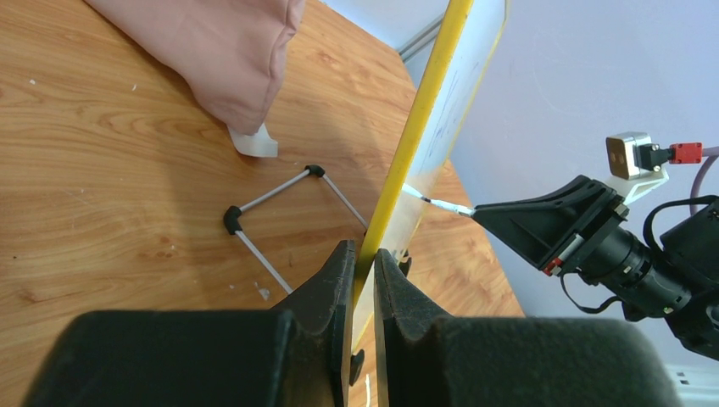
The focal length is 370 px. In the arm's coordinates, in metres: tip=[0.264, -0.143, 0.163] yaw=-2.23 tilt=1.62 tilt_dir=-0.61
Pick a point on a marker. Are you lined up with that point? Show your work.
Marker: at (460, 209)
Spot straight below the gripper: (364, 252)
Gap right in the picture ≈ 0.180 m
Gap up in the picture ≈ 0.173 m
Picture right, in the arm's axes = (cos(yaw), sin(yaw)) = (cos(-2.23), sin(-2.23)) = (-0.612, -0.790)
Picture up, in the arm's axes = (-sin(yaw), cos(yaw)) = (0.790, -0.612)
Move = gap right * picture right + gap up * picture up = 0.180 * (-0.612, -0.790) + 0.173 * (0.790, -0.612) = (0.027, -0.248) m
Goal = tip + move = (0.264, -0.143) + (0.027, -0.248) = (0.291, -0.391) m
Distance to move = sqrt(0.027^2 + (-0.248)^2) = 0.249 m
Lined up (within 0.02 m)? 0.249 >= 0.02, so no
